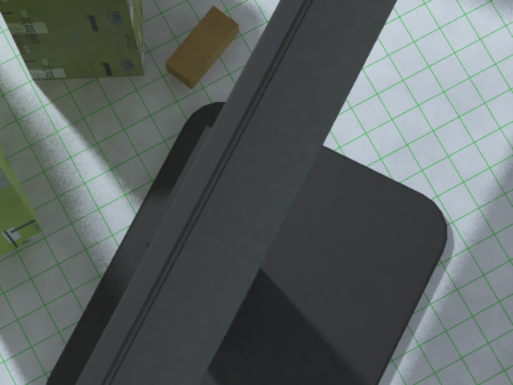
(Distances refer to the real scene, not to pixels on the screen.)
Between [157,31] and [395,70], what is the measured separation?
146mm

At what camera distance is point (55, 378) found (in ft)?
3.01

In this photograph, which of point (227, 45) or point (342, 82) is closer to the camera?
point (342, 82)

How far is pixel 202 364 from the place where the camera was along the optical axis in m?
0.76

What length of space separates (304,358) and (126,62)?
201 mm

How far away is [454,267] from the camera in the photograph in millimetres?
941

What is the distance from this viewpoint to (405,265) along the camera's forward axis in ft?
3.06

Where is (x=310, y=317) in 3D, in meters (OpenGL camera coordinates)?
(0.031, -0.072, -0.925)

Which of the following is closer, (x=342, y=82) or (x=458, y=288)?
(x=342, y=82)

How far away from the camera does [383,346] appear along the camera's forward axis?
92.1 centimetres

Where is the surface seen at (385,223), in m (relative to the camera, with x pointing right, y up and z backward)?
(0.075, -0.018, -0.937)

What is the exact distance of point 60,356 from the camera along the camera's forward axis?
92.2cm

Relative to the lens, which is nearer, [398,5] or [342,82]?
[342,82]

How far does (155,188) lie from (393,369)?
174 mm

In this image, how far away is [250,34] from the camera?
3.194 ft

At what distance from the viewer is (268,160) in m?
0.62

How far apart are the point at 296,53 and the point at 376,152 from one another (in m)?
0.41
